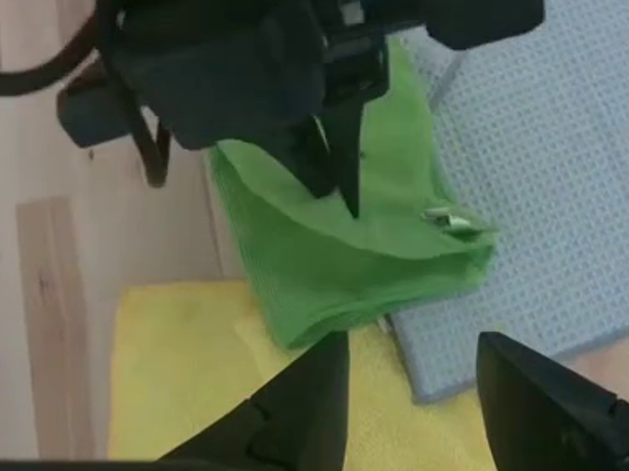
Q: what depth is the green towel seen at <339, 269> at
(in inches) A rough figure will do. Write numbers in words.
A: Thirteen inches.
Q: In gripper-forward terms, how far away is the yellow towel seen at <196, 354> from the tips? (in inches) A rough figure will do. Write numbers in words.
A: Eight inches.
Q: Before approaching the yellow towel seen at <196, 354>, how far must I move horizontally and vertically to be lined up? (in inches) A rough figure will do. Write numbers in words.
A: Left by five inches / down by five inches.
